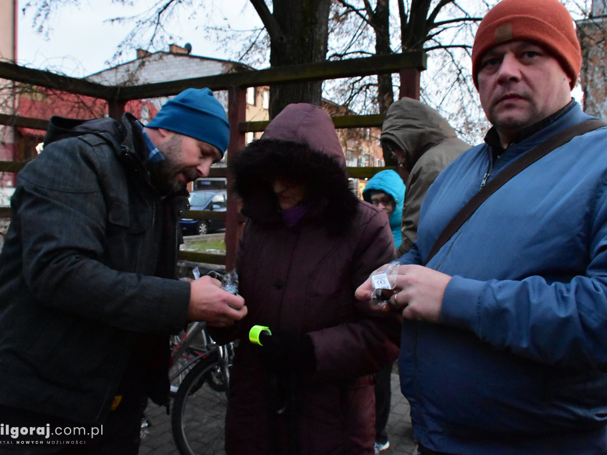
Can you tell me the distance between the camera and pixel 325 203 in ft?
6.58

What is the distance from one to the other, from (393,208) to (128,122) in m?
2.43

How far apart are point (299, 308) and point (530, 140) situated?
0.99 meters

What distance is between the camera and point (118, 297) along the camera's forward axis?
5.20 feet

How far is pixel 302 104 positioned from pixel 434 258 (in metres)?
1.07

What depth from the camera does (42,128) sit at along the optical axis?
5288 mm

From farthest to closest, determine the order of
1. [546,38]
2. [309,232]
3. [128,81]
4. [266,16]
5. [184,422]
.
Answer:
[128,81]
[266,16]
[184,422]
[309,232]
[546,38]

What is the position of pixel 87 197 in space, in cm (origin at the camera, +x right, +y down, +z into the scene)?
(-72, -10, 163)

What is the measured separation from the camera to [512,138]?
1413 millimetres

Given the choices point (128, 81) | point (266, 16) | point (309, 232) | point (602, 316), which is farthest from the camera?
point (128, 81)

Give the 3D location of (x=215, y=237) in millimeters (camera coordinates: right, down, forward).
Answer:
(-2114, 249, 11934)

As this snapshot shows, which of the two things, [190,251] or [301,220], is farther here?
[190,251]

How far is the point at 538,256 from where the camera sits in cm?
115

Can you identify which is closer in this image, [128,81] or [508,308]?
[508,308]

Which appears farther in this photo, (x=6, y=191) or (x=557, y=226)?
(x=6, y=191)

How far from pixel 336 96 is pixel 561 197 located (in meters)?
10.4

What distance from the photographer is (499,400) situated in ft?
3.88

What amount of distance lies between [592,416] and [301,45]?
15.0 feet

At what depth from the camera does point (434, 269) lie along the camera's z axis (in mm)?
1374

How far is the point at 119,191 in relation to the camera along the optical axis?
1734 millimetres

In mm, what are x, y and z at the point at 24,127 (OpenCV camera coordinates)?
(-2991, -1076, 5265)

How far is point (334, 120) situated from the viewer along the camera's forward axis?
167 inches

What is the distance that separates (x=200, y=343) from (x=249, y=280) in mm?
2690
